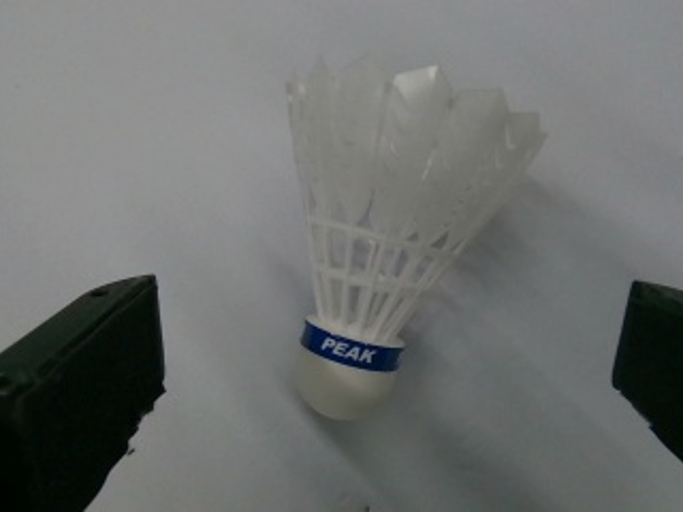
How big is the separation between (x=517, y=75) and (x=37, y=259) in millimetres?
165

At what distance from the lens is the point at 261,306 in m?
0.139

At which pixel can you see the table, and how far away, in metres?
[50, 129], 0.164 metres

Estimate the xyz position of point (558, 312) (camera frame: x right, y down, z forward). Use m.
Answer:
(0.058, 0.015, 0.124)

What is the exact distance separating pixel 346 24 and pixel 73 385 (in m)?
0.139

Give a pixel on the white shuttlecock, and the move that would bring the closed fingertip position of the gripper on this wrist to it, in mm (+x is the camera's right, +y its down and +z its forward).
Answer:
(391, 225), offset (2, -13, -13)

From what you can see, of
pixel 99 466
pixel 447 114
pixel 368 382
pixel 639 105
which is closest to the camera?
pixel 99 466

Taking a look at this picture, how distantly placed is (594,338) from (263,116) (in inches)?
4.64

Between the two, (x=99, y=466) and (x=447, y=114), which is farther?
(x=447, y=114)

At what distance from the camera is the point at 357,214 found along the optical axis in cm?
10.0

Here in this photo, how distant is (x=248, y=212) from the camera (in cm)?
14.6

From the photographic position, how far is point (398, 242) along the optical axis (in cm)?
10.1

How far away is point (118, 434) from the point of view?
7.2 centimetres

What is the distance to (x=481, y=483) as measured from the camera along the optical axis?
0.389ft

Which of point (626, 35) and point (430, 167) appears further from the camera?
point (626, 35)

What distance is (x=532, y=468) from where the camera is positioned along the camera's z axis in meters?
0.117

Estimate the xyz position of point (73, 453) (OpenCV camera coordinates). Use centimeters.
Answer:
(-3.6, 2.7, 6.2)

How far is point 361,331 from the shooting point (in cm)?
10.9

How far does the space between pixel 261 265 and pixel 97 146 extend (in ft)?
0.245
